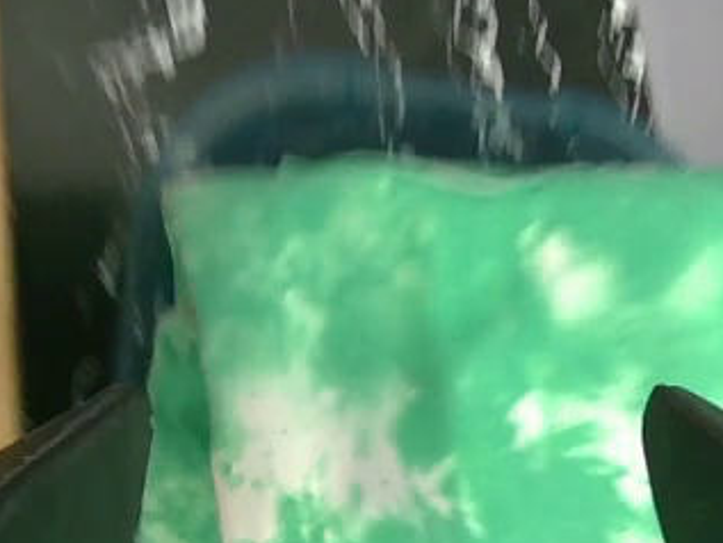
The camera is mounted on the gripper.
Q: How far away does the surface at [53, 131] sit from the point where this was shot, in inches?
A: It's 15.0 in away.
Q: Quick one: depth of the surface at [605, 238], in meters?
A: The camera is 0.273 m from the surface at [605, 238].
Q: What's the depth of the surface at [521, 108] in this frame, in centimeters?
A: Its depth is about 45.9 cm.
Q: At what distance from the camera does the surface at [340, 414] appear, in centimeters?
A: It's about 25.1 cm away.
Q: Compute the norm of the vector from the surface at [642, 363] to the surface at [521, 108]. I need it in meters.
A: ~0.219 m
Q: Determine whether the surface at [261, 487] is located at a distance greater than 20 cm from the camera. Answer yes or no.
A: yes
